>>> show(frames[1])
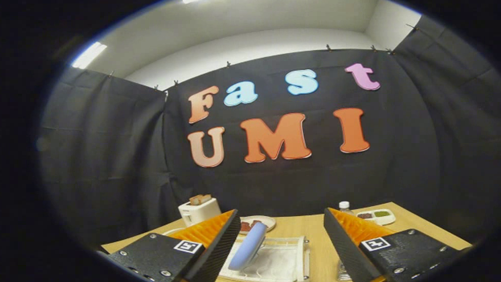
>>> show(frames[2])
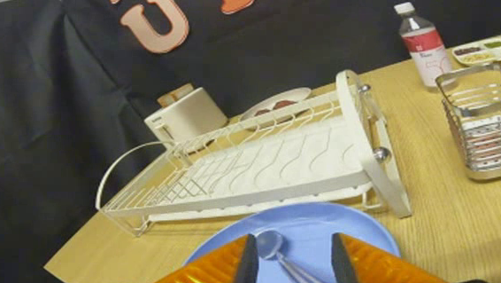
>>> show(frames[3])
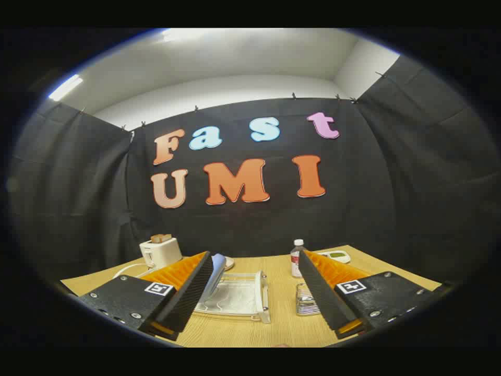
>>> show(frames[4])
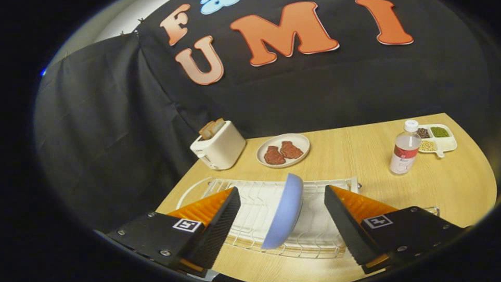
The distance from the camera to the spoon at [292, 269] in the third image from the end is 23.4 cm.
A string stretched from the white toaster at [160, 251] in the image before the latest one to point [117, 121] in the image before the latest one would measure 176.0 cm.
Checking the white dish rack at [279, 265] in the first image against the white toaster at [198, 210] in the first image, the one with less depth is the white dish rack.
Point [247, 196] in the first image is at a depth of 85.4 cm.
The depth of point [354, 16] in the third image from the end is 67.6 cm.
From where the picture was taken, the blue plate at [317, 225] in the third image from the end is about 28.2 cm away.
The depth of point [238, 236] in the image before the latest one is 85.9 cm.
